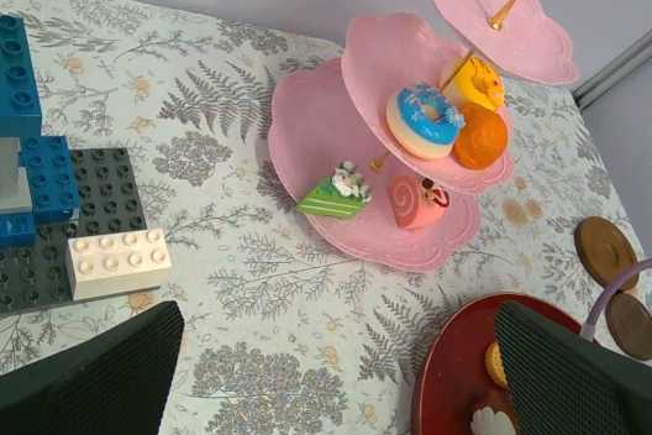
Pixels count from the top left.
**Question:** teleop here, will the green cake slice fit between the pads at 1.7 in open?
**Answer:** No.

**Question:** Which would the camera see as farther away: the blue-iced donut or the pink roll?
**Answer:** The pink roll.

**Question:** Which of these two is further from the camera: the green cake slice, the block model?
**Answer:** The green cake slice.

